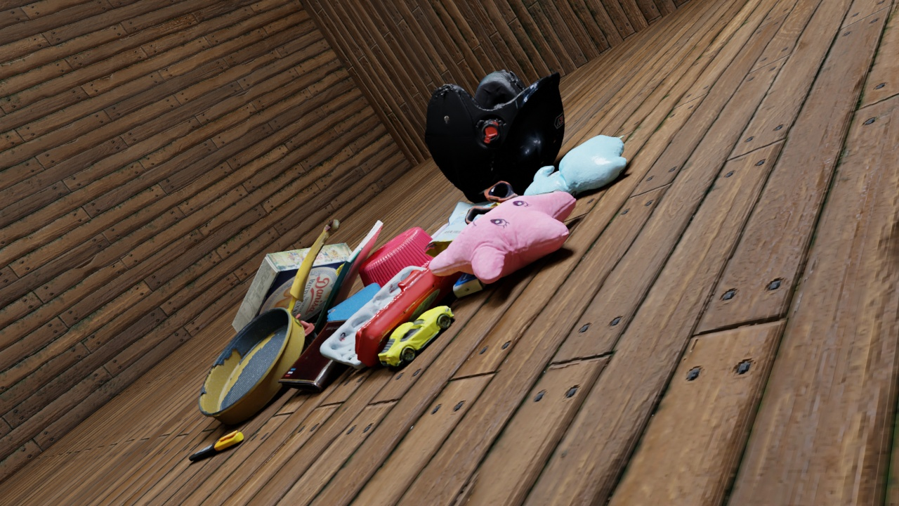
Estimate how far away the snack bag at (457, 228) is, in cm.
108.1
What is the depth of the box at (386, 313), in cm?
84.6
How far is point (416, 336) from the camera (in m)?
0.740
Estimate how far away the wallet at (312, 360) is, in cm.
89.6
